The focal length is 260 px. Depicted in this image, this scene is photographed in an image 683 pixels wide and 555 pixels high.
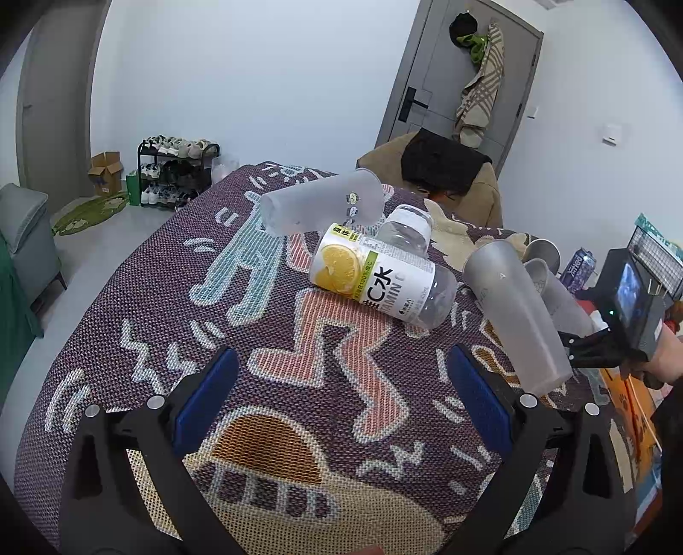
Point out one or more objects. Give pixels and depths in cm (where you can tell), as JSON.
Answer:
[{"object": "long frosted cup", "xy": [512, 321], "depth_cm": 23.7}, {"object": "dark coat", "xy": [444, 170], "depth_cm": 86.0}, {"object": "lemon-label bottle", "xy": [375, 278], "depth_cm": 22.1}, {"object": "clear bottle", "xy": [405, 231]}]

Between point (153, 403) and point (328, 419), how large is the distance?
123 millimetres

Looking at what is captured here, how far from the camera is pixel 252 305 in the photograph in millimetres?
222

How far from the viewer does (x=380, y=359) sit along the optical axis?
0.214 metres

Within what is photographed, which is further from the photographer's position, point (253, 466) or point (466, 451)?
point (466, 451)

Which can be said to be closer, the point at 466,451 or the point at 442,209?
the point at 466,451

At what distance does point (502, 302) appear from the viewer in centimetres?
25.4

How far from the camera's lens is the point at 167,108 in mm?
1321

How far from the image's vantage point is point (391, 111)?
137.6cm

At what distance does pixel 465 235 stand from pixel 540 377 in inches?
13.16

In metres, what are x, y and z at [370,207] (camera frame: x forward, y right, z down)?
(0.348, 0.039, -0.090)

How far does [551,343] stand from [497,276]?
0.336 ft

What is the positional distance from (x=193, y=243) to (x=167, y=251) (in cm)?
3.2

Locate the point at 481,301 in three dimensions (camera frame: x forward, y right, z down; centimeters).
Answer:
(29.1, 17.3, 3.4)

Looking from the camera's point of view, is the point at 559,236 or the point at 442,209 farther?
the point at 559,236

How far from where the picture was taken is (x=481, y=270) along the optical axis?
28.7 cm

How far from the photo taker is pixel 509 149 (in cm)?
140.2

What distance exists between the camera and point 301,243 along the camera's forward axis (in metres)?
0.320
